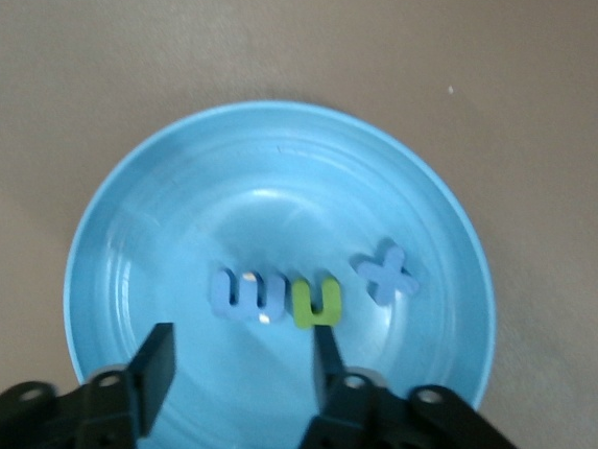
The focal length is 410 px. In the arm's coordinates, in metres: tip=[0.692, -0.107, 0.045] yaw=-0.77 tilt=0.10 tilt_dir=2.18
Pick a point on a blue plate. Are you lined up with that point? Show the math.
Blue plate: pixel (295, 190)
Spot straight below the gripper: (256, 321)
Offset right in the image ≈ 0.022 m
Offset up in the image ≈ 0.067 m
Image right, in the arm's axes = (cos(yaw), sin(yaw)) = (cos(-0.77), sin(-0.77)) = (0.718, -0.696)
Image up, in the arm's axes = (-sin(yaw), cos(yaw)) = (0.696, 0.718)
Move = offset right × image right + offset up × image up = 0.022 × (0.718, -0.696) + 0.067 × (0.696, 0.718) = (0.062, 0.033) m
New position = tip + move = (0.692, -0.107) + (0.062, 0.033) = (0.754, -0.074) m
Length of the move = √(0.062² + 0.033²) = 0.070 m
Lined up (within 0.02 m)? 0.070 ≥ 0.02, so no
